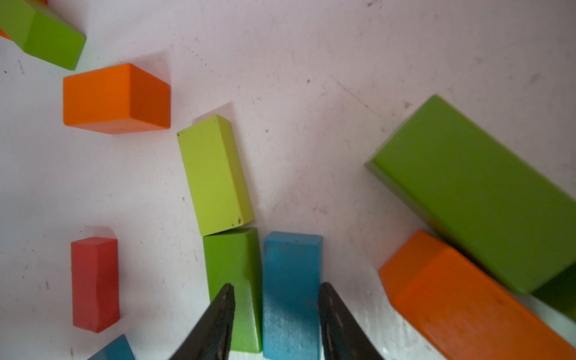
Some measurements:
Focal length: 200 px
The left/right displacement of the dark green brick seen at x=477, y=192 relative to the tool tip is 2.6 inches right.
The lime brick seen at x=215, y=174 is positioned to the gripper's left.
Counting only the direction the gripper points, the lime brick seen at x=215, y=174 is ahead of the jaw tips by 1.6 inches.
In this image, the lone orange brick seen at x=114, y=96 sits on the gripper's left.
The approach-axis offset between the TCP and the blue brick seen at x=291, y=281 is 0.3 inches.
